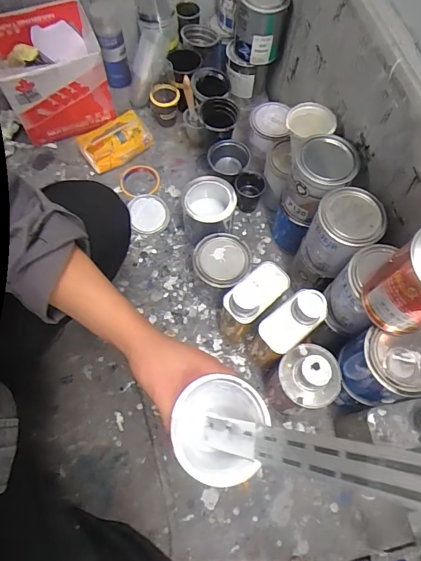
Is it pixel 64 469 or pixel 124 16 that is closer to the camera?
pixel 64 469

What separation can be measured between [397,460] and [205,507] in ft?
1.762

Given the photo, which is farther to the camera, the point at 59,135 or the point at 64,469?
the point at 59,135

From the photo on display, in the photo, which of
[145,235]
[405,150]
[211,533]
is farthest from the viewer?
[145,235]

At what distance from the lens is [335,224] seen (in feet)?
2.049

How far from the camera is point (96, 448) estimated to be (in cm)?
74.3

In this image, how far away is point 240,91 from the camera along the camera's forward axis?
102.7cm

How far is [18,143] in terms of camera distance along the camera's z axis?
0.993 meters

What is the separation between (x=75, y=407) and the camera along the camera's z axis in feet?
2.528

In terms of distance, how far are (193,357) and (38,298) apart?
0.586 ft

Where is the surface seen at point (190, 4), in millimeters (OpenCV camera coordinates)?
(-51, -701, 981)

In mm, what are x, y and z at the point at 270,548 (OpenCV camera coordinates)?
(100, 443, 687)

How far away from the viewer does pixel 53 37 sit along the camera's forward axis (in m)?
0.992

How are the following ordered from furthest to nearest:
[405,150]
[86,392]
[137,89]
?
[137,89], [86,392], [405,150]

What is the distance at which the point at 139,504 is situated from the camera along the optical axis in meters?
0.715

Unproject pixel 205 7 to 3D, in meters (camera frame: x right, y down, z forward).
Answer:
(-0.012, -0.697, 0.985)

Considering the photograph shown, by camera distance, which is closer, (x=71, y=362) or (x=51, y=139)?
(x=71, y=362)

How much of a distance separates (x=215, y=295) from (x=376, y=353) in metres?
0.366

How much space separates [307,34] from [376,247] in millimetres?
508

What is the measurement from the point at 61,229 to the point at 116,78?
81.7cm

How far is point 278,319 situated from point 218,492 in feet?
1.066

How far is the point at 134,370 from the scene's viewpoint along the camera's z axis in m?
0.421

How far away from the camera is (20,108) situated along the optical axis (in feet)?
2.976
